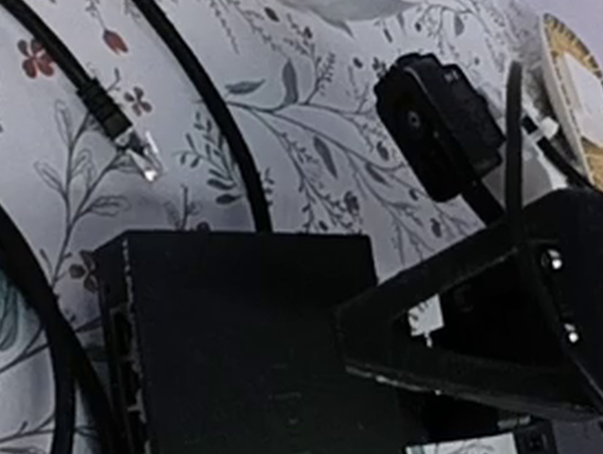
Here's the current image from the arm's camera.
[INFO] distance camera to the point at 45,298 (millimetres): 214
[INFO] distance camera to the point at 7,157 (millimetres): 233
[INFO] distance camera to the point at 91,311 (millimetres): 238
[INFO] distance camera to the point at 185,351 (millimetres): 217
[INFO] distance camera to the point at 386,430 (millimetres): 258
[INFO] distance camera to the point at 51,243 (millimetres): 236
